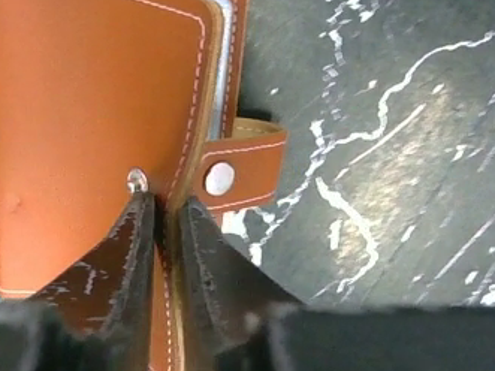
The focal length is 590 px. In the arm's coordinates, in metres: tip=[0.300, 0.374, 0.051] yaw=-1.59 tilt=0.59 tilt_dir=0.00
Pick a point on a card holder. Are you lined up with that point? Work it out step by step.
Card holder: at (114, 63)
Spot straight below the gripper: (167, 212)
Error right in the image ≈ -0.013 m
Error up in the image ≈ 0.039 m
Image right, in the arm's axes = (cos(yaw), sin(yaw)) = (cos(-1.59), sin(-1.59)) = (-0.019, -1.000)
Image up, in the arm's axes = (-sin(yaw), cos(yaw)) = (1.000, -0.019)
Move = error right × image right + error up × image up = -0.013 × (-0.019, -1.000) + 0.039 × (1.000, -0.019) = (0.039, 0.012) m
Target = tip + move = (0.300, 0.374) + (0.039, 0.012) = (0.339, 0.386) m
Length of the move = √(0.039² + 0.012²) = 0.041 m
Lined up (within 0.02 m)? 0.041 ≥ 0.02, so no
